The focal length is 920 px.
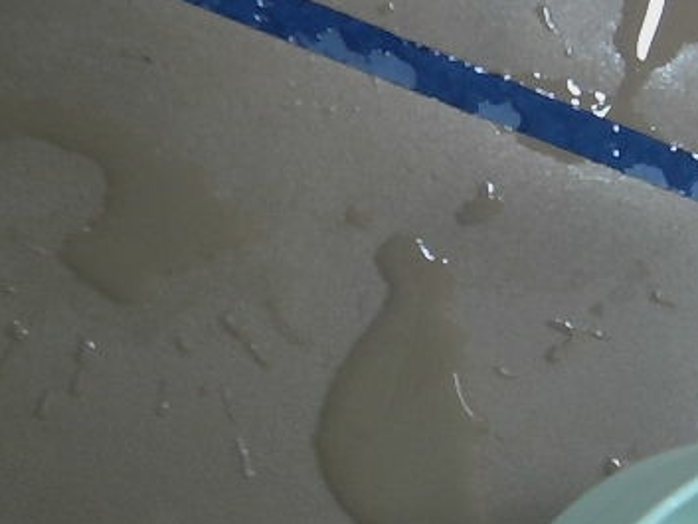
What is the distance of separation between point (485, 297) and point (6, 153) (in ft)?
0.32

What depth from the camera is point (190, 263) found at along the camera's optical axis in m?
0.18

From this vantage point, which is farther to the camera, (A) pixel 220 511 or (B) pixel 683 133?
(B) pixel 683 133

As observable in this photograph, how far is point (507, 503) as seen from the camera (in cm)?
19.0

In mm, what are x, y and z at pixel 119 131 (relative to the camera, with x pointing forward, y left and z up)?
(181, 44, 25)

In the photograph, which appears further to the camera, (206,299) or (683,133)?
(683,133)

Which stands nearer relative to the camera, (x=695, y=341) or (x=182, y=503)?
(x=182, y=503)

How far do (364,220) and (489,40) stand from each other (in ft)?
0.16

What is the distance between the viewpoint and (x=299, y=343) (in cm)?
18.5

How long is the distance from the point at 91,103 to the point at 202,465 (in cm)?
7.3

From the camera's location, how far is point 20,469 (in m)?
0.17

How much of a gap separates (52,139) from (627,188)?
0.391 feet

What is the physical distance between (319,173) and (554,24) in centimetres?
6.2

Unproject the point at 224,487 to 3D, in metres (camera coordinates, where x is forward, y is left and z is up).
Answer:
(0.180, 0.024, -0.044)

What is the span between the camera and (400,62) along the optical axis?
0.19 m

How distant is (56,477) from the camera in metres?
0.17

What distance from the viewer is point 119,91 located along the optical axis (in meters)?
0.18

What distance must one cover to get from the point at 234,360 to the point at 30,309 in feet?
0.13

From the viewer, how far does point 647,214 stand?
0.20 m

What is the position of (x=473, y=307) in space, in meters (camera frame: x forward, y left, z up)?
(0.191, -0.026, -0.010)

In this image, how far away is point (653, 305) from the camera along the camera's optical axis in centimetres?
19.9
